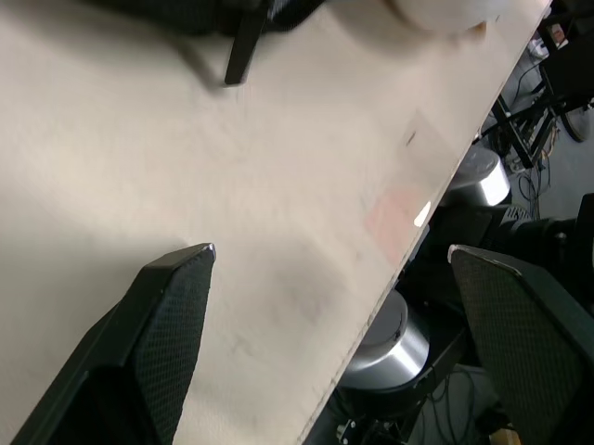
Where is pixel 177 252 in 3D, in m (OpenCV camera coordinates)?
(-0.027, 0.007, 0.085)

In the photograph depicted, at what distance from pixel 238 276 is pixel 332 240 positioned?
3.9 centimetres

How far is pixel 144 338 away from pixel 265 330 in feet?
0.18

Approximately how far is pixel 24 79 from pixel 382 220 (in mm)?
126

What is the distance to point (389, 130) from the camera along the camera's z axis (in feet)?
0.55

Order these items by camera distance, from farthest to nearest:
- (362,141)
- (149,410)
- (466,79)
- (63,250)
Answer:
(466,79) > (362,141) > (63,250) > (149,410)

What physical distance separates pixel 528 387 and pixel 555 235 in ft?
0.88

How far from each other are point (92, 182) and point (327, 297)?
80 millimetres

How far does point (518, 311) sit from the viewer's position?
0.07 m

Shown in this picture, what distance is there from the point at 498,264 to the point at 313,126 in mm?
84

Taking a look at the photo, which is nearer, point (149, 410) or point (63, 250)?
point (149, 410)

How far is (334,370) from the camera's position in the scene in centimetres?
12.3

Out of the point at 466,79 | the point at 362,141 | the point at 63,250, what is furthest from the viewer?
the point at 466,79

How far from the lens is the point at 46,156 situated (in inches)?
3.58

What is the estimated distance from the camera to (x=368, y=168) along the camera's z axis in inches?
6.02

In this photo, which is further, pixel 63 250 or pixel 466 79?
pixel 466 79

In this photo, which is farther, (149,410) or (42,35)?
(42,35)

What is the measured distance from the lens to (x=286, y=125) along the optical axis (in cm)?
13.2

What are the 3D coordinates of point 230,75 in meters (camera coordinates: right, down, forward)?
(-0.020, -0.045, 0.112)

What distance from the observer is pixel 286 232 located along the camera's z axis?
0.407 ft

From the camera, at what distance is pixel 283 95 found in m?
0.13

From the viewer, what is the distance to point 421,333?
0.35 metres

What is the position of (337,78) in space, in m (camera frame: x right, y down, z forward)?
(0.017, -0.060, 0.153)
